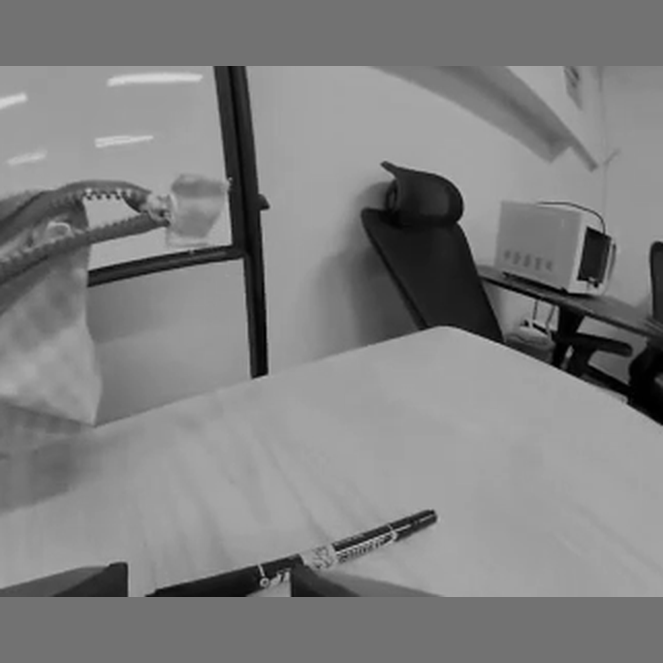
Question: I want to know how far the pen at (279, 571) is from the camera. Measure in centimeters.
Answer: about 10.4 cm

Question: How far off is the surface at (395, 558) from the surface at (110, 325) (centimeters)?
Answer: about 65.1 cm

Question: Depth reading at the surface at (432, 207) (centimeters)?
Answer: about 92.2 cm

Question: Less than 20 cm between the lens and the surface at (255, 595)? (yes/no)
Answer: yes

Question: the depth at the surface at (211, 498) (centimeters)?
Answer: about 14.7 cm

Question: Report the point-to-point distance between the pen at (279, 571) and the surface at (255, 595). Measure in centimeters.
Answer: about 1.6 cm

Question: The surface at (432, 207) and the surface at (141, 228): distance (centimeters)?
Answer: about 94.3 cm

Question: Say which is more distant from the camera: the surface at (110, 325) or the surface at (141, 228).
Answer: the surface at (110, 325)

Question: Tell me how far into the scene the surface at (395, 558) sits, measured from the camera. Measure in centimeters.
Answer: about 12.6 cm

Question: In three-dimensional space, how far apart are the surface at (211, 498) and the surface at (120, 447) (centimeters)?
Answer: about 9.4 cm

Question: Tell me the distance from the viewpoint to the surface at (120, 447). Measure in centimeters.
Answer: about 17.9 cm

